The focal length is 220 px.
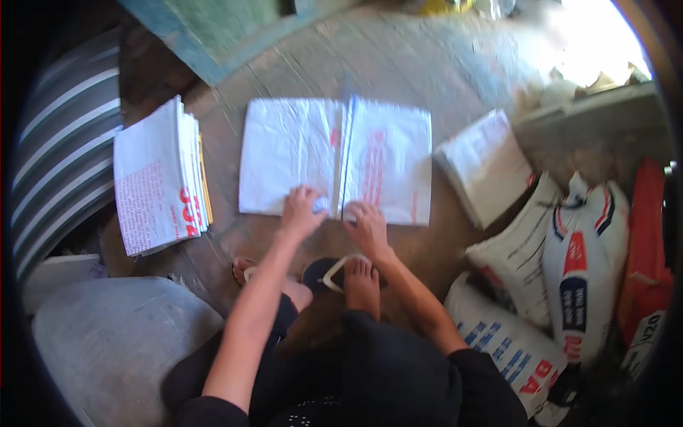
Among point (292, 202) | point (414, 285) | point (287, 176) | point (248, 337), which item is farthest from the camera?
point (287, 176)

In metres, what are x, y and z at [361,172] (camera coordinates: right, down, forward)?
(0.043, -0.123, 0.589)

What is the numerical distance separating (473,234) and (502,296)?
0.711 feet

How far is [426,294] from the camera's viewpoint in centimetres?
40.3

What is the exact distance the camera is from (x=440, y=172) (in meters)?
0.59

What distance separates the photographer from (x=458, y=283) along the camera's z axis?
0.59 meters

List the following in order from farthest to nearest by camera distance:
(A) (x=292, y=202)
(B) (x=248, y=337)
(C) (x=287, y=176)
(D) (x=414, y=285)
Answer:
(C) (x=287, y=176) > (A) (x=292, y=202) > (D) (x=414, y=285) > (B) (x=248, y=337)

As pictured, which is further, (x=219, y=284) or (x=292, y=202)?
(x=219, y=284)

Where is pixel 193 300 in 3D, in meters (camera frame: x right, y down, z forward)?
(-0.456, 0.249, 0.504)

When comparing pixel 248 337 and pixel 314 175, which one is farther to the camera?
pixel 314 175

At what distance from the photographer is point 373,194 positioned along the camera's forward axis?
1.943ft

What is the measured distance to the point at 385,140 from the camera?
1.896 feet

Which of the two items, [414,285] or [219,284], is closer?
[414,285]

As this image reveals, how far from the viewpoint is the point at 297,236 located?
0.46 meters

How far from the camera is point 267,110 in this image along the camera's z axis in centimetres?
53.8

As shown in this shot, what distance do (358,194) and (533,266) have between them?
1.696 feet

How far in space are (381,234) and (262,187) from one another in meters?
0.34

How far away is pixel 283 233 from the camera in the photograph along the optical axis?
0.45m

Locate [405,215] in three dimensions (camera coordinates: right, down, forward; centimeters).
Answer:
(16.5, -0.6, 59.0)

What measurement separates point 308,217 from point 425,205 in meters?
0.33

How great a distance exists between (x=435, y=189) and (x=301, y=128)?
0.42m

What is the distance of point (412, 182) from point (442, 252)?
0.24m

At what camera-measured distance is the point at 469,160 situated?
550mm
